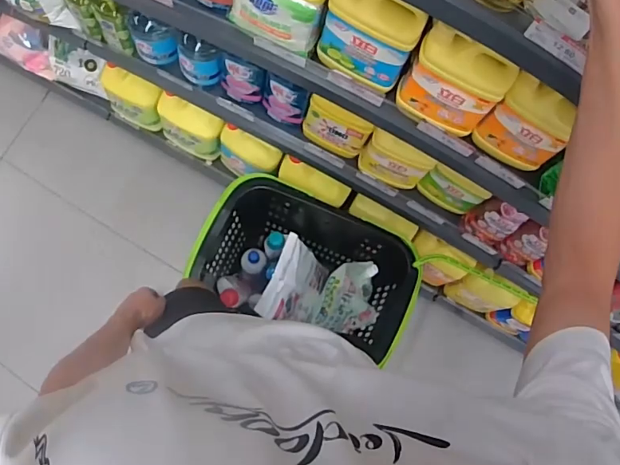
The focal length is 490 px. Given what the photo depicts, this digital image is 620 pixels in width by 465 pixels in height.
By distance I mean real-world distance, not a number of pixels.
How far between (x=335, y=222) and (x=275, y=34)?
69.1 centimetres

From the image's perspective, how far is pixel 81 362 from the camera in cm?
52.0

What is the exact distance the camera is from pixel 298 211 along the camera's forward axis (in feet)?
4.386

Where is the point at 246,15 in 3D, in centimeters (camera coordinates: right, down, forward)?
(-9.1, -35.3, 74.3)

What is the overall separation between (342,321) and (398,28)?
0.763 m

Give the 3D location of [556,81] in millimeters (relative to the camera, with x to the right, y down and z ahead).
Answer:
(322, -170, 543)

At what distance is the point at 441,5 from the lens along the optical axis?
536mm

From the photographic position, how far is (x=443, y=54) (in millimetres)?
662

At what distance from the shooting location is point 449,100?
2.399 feet

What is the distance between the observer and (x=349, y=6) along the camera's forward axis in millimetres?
670

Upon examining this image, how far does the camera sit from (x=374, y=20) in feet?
2.196

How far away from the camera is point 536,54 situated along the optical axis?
1.707 ft

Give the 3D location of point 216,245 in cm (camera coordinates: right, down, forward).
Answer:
(-23.6, 3.3, 122.9)

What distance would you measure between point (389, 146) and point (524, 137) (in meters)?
0.336

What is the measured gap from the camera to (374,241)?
1.291 meters
